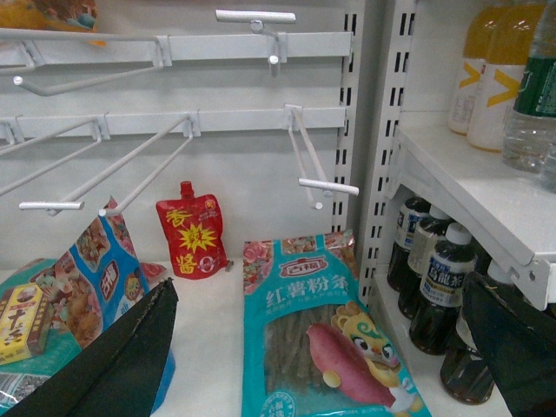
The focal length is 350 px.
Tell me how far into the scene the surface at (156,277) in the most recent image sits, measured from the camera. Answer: 604 millimetres
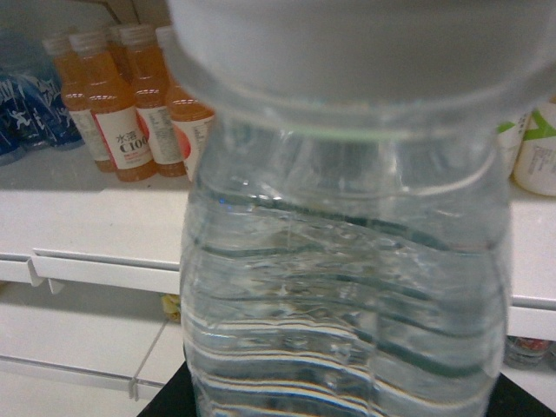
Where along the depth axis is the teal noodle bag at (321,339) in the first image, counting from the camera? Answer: 425 millimetres
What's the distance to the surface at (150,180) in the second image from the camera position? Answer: 505 millimetres
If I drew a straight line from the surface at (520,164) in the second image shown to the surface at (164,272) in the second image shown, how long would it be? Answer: 399 millimetres
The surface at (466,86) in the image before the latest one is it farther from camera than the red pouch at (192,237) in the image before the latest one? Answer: no
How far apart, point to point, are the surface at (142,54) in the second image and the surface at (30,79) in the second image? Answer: 300 millimetres
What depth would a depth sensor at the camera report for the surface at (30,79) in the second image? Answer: 577 millimetres
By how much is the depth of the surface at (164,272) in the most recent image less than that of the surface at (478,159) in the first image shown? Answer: 61 millimetres
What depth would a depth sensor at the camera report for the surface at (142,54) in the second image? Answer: 420 millimetres
